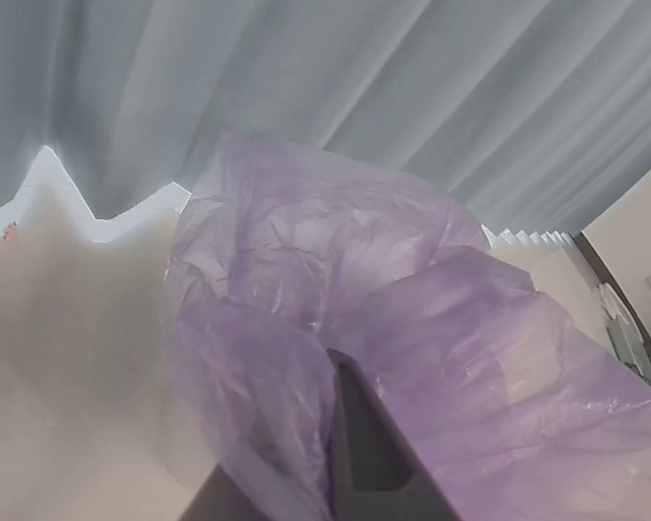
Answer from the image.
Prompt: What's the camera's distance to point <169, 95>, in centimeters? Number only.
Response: 30.6

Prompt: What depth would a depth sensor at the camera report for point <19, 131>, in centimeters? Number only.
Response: 27.5

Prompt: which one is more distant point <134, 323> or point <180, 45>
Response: point <134, 323>

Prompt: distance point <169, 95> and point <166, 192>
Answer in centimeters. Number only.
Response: 20.1

